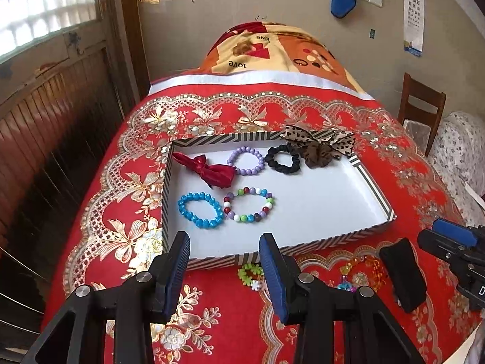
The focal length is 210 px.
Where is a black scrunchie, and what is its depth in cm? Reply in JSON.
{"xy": [285, 148], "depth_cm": 36.6}
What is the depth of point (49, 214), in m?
0.335
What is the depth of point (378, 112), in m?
0.491
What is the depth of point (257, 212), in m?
0.283
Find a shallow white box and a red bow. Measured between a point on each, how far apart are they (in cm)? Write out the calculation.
Shallow white box: pixel (334, 204), depth ≈ 29.8 cm
Red bow: pixel (219, 176), depth ≈ 30.6 cm
Difference across the image ≈ 18.6 cm
Depth difference = 30.6 - 29.8 = 0.8 cm
Distance = √(difference across the image² + depth difference²) = √(18.6² + 0.8²) = 18.6 cm
